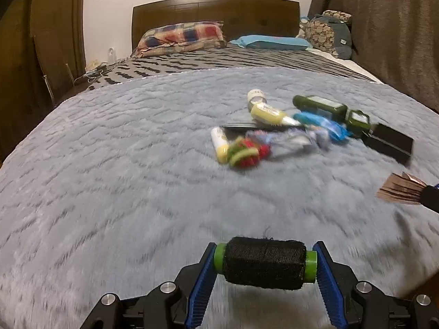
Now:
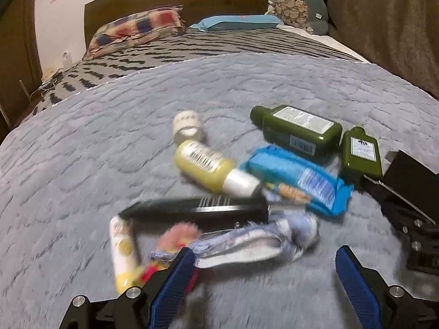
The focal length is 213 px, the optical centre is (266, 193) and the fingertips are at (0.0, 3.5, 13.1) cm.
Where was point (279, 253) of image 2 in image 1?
[309, 144]
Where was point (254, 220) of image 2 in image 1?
[299, 129]
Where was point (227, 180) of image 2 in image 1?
[283, 120]
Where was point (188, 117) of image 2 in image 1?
[259, 92]
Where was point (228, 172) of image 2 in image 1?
[284, 117]
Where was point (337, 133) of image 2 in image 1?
[344, 110]
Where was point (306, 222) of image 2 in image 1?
[325, 134]
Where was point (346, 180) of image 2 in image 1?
[349, 131]
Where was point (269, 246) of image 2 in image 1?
[305, 138]
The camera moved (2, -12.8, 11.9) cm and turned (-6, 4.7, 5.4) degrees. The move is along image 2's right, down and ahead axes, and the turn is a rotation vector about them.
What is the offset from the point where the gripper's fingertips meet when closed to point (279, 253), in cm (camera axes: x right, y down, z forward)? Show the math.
Same point in image 1: (309, 144)
Lens distortion: small
Without the rotation = (309, 144) rotated by (6, -4.7, -5.4) degrees = (286, 118)
Shift in y = 118 - 253 = -135 px
Pixels from centre = 118 - 193 = -75 px
Depth = (focal length * move down - pixels from centre * move ahead) / shift = (213 * (-12.8) - (-75) * 11.9) / (-135) = (-2726.4 - (-892.5)) / (-135) = -1833.9 / (-135) = 13.6 cm
Right of the camera = (x - centre x) * depth / focal length = (279 - 266) * 13.6 / 213 = 0.8 cm
Down from the camera = (y - centre y) * depth / focal length = (253 - 193) * 13.6 / 213 = 3.8 cm
Offset = (right, down, depth) - fingertips = (0.8, 3.8, 13.6) - (0.0, 3.5, 13.1) = (0.8, 0.3, 0.5) cm
If I closed now, would that point be between the fingertips? yes
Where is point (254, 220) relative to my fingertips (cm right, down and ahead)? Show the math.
Same point in image 1: (299, 129)
Lens distortion: small
Without the rotation = (299, 129) rotated by (6, -4.7, -5.4) degrees = (275, 102)
Shift in y = 102 - 220 = -118 px
Pixels from centre = 102 - 193 = -91 px
Depth = (focal length * move down - pixels from centre * move ahead) / shift = (213 * (-12.8) - (-91) * 11.9) / (-118) = (-2726.4 - (-1082.9)) / (-118) = -1643.5 / (-118) = 13.9 cm
Right of the camera = (x - centre x) * depth / focal length = (254 - 266) * 13.9 / 213 = -0.8 cm
Down from the camera = (y - centre y) * depth / focal length = (220 - 193) * 13.9 / 213 = 1.8 cm
Offset = (right, down, depth) - fingertips = (-0.8, 1.8, 13.9) - (0.0, 3.5, 13.1) = (-0.8, -1.7, 0.8) cm
If I closed now, would that point be between the fingertips? maybe
